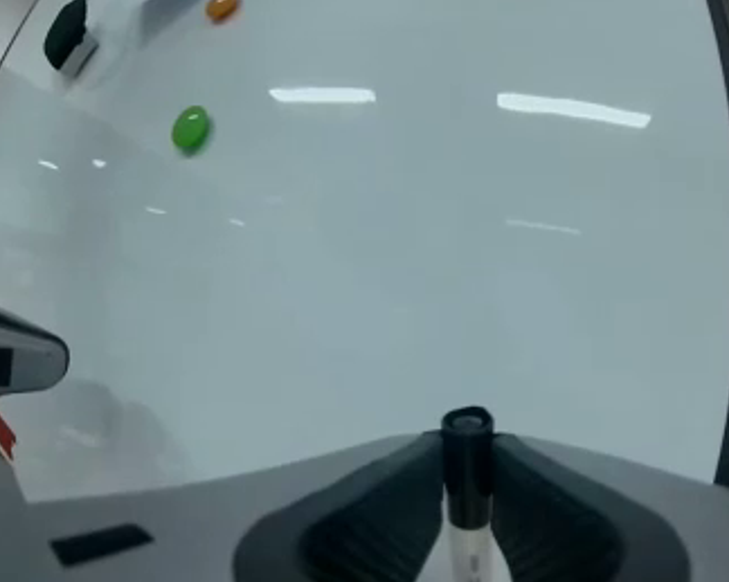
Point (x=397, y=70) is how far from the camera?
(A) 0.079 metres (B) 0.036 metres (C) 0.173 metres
C
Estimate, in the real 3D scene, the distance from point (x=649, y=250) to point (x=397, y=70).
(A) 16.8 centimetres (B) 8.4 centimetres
A
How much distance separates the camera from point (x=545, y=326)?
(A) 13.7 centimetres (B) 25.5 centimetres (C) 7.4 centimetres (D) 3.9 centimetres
A
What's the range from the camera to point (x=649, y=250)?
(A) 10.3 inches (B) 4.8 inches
B
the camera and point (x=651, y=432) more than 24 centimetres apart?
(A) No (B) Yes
A
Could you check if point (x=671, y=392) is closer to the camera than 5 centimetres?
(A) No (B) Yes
A
